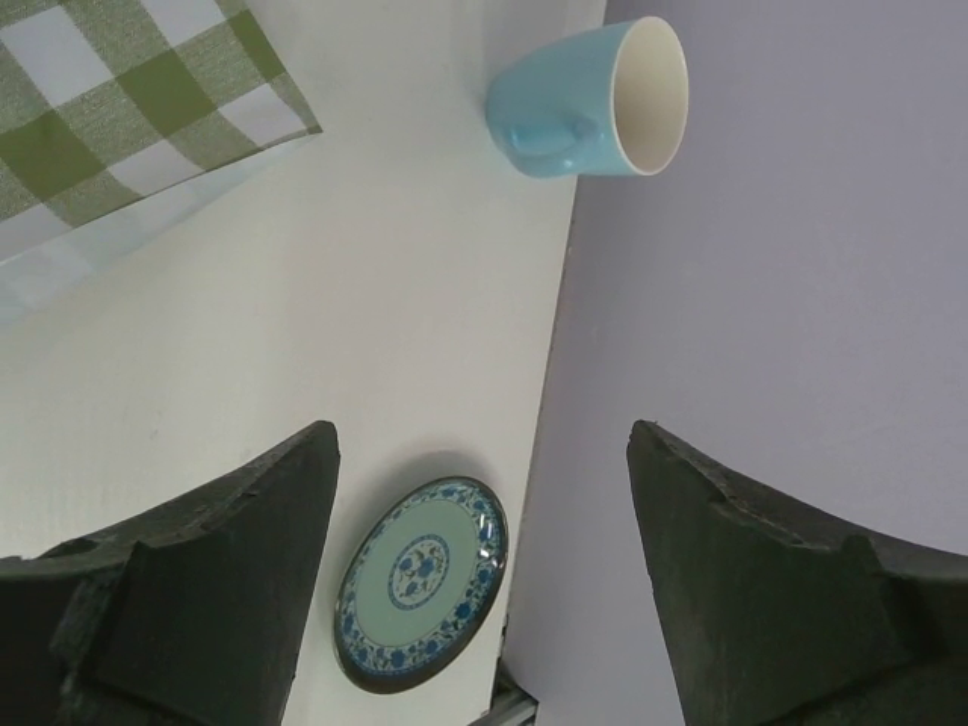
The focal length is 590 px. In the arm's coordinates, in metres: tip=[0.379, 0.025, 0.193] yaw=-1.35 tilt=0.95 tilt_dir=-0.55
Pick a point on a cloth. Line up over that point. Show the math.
Cloth: at (132, 97)
Spot straight below the gripper: (203, 321)
Offset right in the picture ≈ -0.016 m
Offset up in the picture ≈ 0.097 m
Picture right, in the arm's axes = (cos(yaw), sin(yaw)) = (cos(-1.35), sin(-1.35)) = (0.219, -0.976)
Picture up, in the arm's axes = (-sin(yaw), cos(yaw)) = (0.976, 0.219)
Move = offset right × picture right + offset up × picture up = -0.016 × (0.219, -0.976) + 0.097 × (0.976, 0.219) = (0.091, 0.037) m
Goal = tip + move = (0.379, 0.025) + (0.091, 0.037) = (0.470, 0.062) m
Length of the move = √(0.091² + 0.037²) = 0.098 m
Already lined up (within 0.02 m)? 0.098 ≥ 0.02, so no
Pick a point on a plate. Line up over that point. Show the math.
Plate: at (421, 583)
Spot straight below the gripper: (203, 321)
Offset right in the picture ≈ 0.121 m
Offset up in the picture ≈ -0.201 m
Picture right, in the arm's axes = (cos(yaw), sin(yaw)) = (cos(-1.35), sin(-1.35)) = (0.219, -0.976)
Picture up, in the arm's axes = (-sin(yaw), cos(yaw)) = (0.976, 0.219)
Move = offset right × picture right + offset up × picture up = 0.121 × (0.219, -0.976) + (-0.201) × (0.976, 0.219) = (-0.170, -0.162) m
Goal = tip + move = (0.379, 0.025) + (-0.170, -0.162) = (0.209, -0.137) m
Length of the move = √((-0.170)² + (-0.162)²) = 0.235 m
Already lined up (within 0.02 m)? 0.235 ≥ 0.02, so no
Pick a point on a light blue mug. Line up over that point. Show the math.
Light blue mug: at (596, 102)
Spot straight below the gripper: (203, 321)
Offset right in the picture ≈ 0.176 m
Offset up in the picture ≈ 0.105 m
Picture right, in the arm's axes = (cos(yaw), sin(yaw)) = (cos(-1.35), sin(-1.35)) = (0.219, -0.976)
Picture up, in the arm's axes = (-sin(yaw), cos(yaw)) = (0.976, 0.219)
Move = offset right × picture right + offset up × picture up = 0.176 × (0.219, -0.976) + 0.105 × (0.976, 0.219) = (0.141, -0.149) m
Goal = tip + move = (0.379, 0.025) + (0.141, -0.149) = (0.520, -0.124) m
Length of the move = √(0.141² + (-0.149)²) = 0.205 m
Already lined up (within 0.02 m)? 0.205 ≥ 0.02, so no
